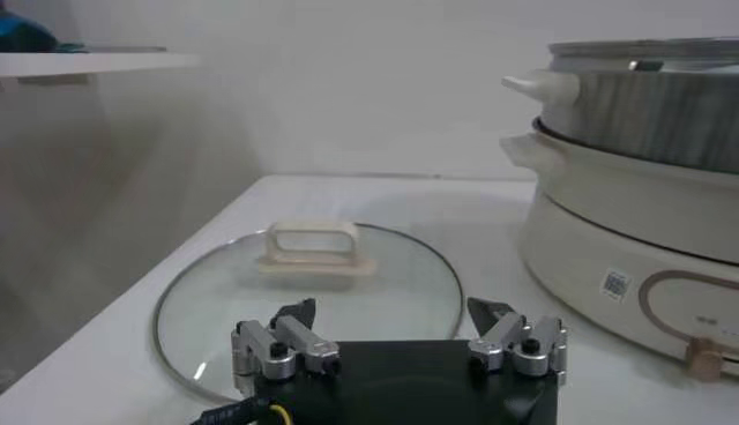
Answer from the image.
Quick one: depth of point column 519, row 382 in cm? Answer in a sentence.

The camera is separated from point column 519, row 382 by 14 cm.

Quick one: depth of point column 560, row 305 in cm? Answer in a sentence.

The camera is separated from point column 560, row 305 by 35 cm.

Quick one: depth of point column 659, row 202 in cm? Answer in a sentence.

The camera is separated from point column 659, row 202 by 25 cm.

